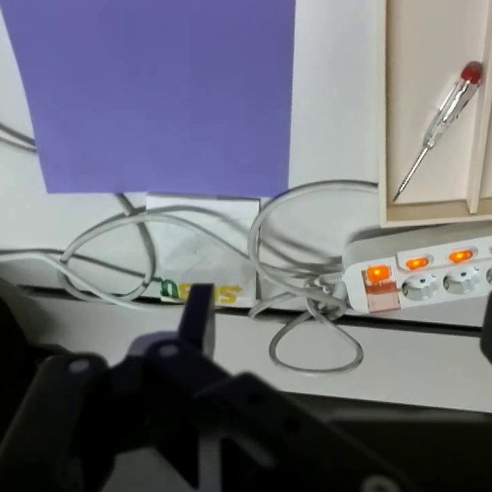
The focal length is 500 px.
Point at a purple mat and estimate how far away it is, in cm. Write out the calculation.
Position in the image: (164, 96)
Edges: (26, 98), (290, 98)
Span in the image = 290 - 26 = 264 px
Physical span ≈ 25.9 cm
Distance = focal length * physical span / span in the image = 500 * 25.9 / 264 = 49.1 cm
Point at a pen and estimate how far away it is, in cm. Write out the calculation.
Position in the image: (441, 124)
Edges: (393, 201), (480, 62)
Span in the image = sqrt((480 - 393)^2 + (201 - 62)^2) = 164 px
Physical span ≈ 14.4 cm
Distance = focal length * physical span / span in the image = 500 * 14.4 / 164 = 43.9 cm
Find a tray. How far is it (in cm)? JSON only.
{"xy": [430, 219], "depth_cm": 48.8}
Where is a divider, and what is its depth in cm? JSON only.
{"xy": [482, 130], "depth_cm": 43.4}
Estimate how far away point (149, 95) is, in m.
0.478
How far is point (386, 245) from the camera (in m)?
0.518
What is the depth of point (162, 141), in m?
0.505
